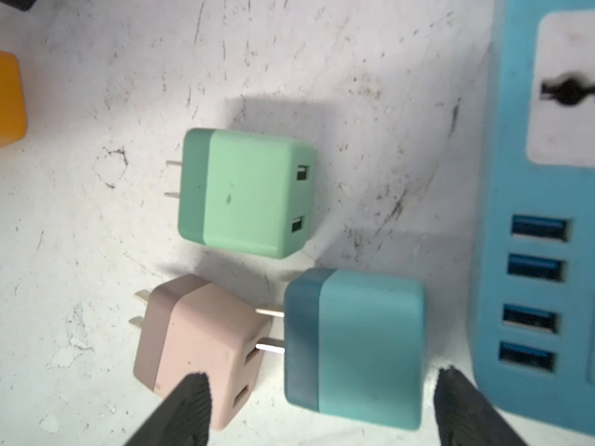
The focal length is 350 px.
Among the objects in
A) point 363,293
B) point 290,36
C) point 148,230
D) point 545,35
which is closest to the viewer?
point 545,35

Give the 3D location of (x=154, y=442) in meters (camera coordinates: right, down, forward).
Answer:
(-0.029, 0.042, 0.077)

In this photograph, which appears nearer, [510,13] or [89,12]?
[510,13]

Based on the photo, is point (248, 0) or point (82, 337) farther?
point (82, 337)

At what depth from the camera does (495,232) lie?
0.290 ft

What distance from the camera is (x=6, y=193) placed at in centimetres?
22.6

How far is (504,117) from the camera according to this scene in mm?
84

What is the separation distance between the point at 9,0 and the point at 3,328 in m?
0.19

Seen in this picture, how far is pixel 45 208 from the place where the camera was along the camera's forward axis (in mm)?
211

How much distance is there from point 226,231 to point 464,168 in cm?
8.6

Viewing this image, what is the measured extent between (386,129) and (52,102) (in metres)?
0.19

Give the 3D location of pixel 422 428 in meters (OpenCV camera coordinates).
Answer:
(0.047, 0.071, 0.133)

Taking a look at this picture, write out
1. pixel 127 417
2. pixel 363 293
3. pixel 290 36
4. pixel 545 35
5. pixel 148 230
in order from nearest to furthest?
pixel 545 35, pixel 363 293, pixel 290 36, pixel 148 230, pixel 127 417

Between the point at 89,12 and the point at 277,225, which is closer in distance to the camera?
the point at 277,225

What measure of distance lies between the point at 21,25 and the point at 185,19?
4.80 inches

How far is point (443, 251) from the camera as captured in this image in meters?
0.12

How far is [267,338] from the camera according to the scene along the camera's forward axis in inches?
5.93

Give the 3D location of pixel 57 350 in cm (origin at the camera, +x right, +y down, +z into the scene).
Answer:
(-14.0, 6.9, 21.9)

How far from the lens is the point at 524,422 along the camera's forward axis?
0.390 ft

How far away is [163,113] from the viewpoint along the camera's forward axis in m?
0.17

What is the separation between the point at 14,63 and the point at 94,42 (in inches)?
2.53

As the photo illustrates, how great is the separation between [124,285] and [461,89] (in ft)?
0.60

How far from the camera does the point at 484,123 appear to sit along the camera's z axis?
0.356ft
